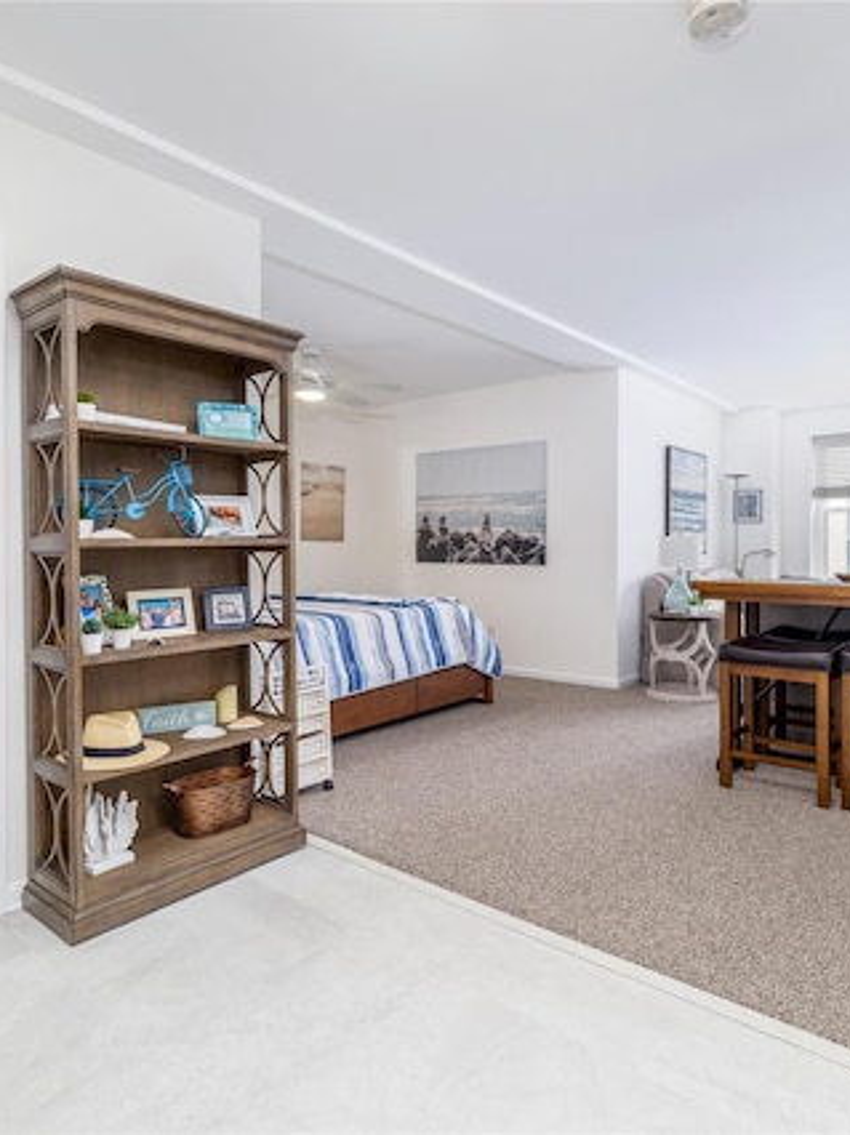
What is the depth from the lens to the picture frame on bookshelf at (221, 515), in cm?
271.1
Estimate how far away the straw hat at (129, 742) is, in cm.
230.7
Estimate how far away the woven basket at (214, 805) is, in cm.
259.6
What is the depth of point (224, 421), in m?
2.568
